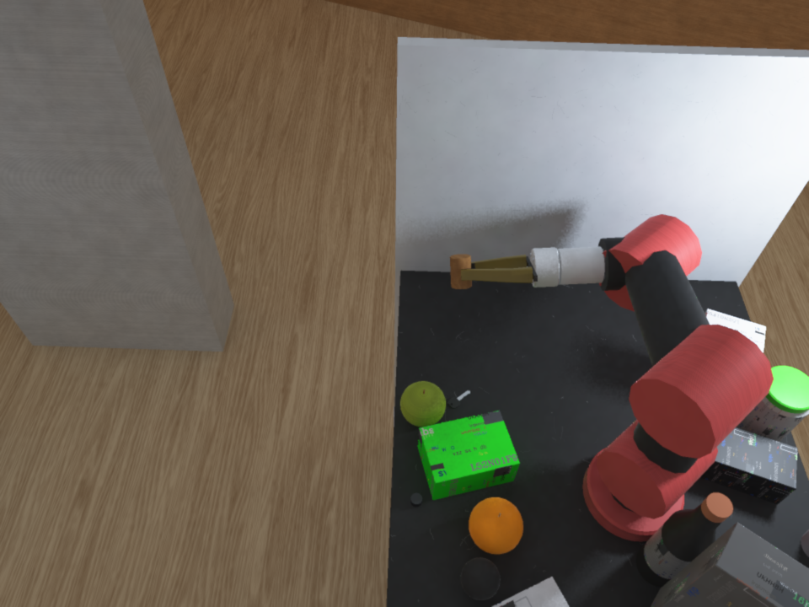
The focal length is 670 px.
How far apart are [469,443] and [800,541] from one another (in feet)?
1.668

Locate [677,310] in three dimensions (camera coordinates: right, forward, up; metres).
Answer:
(0.349, 0.853, -0.009)

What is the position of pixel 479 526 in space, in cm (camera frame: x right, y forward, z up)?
(10.5, 92.7, -31.1)

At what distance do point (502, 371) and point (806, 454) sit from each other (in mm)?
1272

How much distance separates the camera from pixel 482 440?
100.4 centimetres

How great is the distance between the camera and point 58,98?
4.458 feet

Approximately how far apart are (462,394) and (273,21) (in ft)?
9.073

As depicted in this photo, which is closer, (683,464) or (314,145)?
(683,464)

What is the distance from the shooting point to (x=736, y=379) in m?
0.735

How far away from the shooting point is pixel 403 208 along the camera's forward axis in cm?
116.5

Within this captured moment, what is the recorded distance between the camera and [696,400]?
71.2 centimetres

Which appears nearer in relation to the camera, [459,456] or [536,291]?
[459,456]

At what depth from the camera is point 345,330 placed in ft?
7.035

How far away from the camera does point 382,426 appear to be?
193.7cm

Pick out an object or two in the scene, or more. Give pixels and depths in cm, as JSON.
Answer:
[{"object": "box", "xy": [467, 454], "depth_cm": 98.9}, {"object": "bottle", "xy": [682, 539], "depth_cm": 83.0}]

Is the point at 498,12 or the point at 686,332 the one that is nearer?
the point at 686,332

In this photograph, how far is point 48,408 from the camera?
1953 millimetres

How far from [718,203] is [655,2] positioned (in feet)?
6.825
